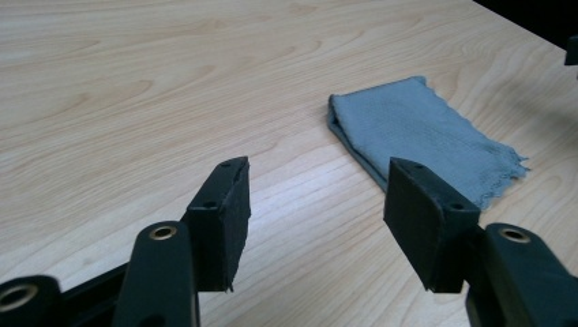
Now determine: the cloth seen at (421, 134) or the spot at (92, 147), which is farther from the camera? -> The cloth seen at (421, 134), it's more distant.
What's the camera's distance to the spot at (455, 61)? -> The spot at (455, 61) sits about 0.326 meters away.
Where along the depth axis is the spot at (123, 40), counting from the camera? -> Around 0.242 meters.
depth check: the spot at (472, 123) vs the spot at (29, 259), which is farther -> The more distant is the spot at (472, 123).
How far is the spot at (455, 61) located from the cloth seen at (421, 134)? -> Roughly 0.157 meters in a straight line.
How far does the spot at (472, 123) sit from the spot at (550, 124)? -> Roughly 0.091 meters in a straight line.
